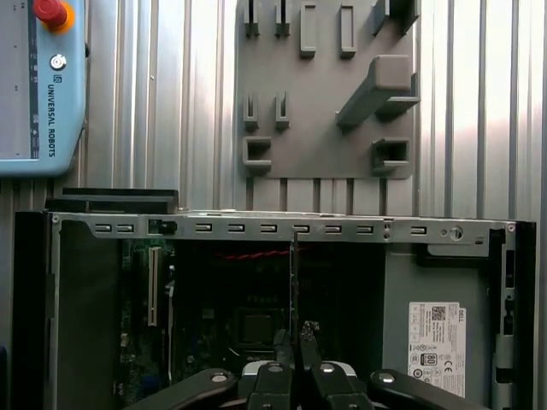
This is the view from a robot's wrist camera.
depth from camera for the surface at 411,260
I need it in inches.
Somewhere near 9.7 in.
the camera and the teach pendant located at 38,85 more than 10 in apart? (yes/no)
Yes.
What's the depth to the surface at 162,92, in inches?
I'd say 15.7 in.
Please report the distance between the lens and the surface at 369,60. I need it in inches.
Somewhere near 15.6 in.
